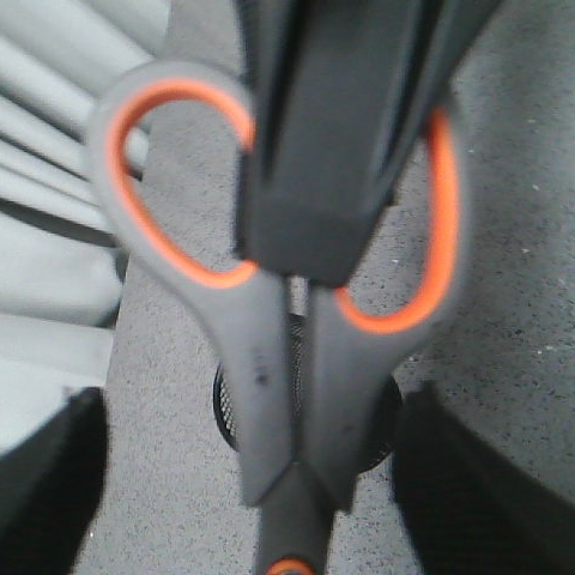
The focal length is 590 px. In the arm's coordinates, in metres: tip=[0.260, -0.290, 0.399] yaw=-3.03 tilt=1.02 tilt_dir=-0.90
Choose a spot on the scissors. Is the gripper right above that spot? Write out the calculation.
Scissors: pixel (271, 359)
Going straight down, the gripper lands at: (251, 431)
Gap right in the picture ≈ 0.014 m
Gap up in the picture ≈ 0.009 m
Picture right, in the arm's axes = (cos(yaw), sin(yaw)) = (cos(-3.03), sin(-3.03)) = (-0.994, -0.111)
Picture up, in the arm's axes = (-sin(yaw), cos(yaw)) = (0.111, -0.994)
Move = gap right × picture right + gap up × picture up = 0.014 × (-0.994, -0.111) + 0.009 × (0.111, -0.994) = (-0.013, -0.010) m
New position = tip + move = (0.260, -0.290) + (-0.013, -0.010) = (0.247, -0.300) m
Length of the move = √((-0.013)² + (-0.010)²) = 0.016 m
Lined up (within 0.02 m)? 0.016 < 0.02, so yes
